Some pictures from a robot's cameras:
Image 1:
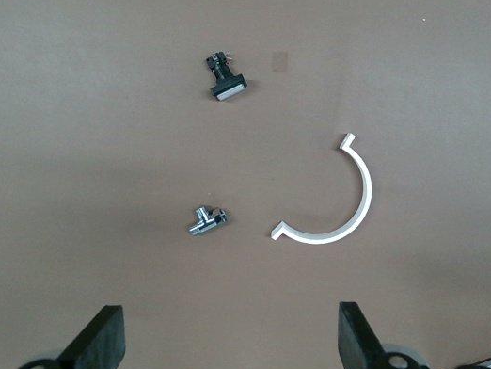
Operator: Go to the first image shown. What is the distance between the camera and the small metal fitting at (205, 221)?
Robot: 21.8 inches.
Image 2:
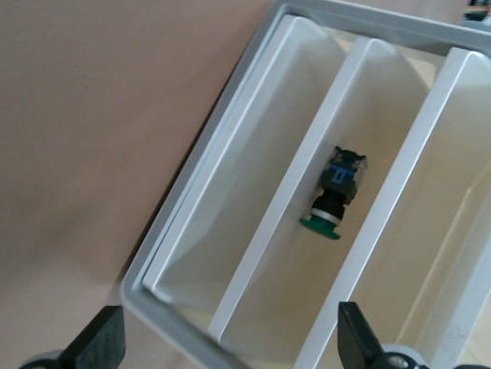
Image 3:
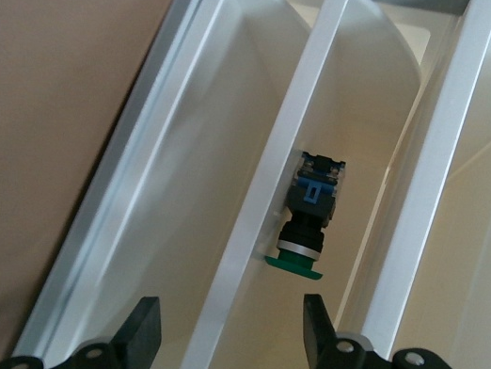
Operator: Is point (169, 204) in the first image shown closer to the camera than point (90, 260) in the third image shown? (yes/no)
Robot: No.
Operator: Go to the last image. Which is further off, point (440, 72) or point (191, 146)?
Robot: Point (191, 146).
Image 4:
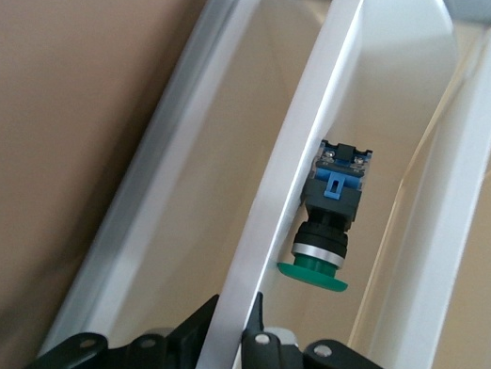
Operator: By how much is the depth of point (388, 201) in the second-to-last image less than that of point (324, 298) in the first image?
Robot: 15.8 inches.
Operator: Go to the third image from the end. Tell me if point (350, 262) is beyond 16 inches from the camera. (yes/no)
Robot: No.
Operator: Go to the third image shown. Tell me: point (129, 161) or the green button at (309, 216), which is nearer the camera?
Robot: Point (129, 161).
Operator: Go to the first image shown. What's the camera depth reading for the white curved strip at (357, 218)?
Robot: 21.3 inches.
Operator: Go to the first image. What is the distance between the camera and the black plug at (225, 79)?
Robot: 20.1 inches.
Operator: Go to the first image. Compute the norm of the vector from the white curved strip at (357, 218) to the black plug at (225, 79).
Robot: 11.0 inches.
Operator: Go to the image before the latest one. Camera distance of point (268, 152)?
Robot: 7.1 inches.
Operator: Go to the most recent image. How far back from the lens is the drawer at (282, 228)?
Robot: 5.3 inches.
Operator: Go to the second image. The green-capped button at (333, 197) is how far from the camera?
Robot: 12.7 inches.
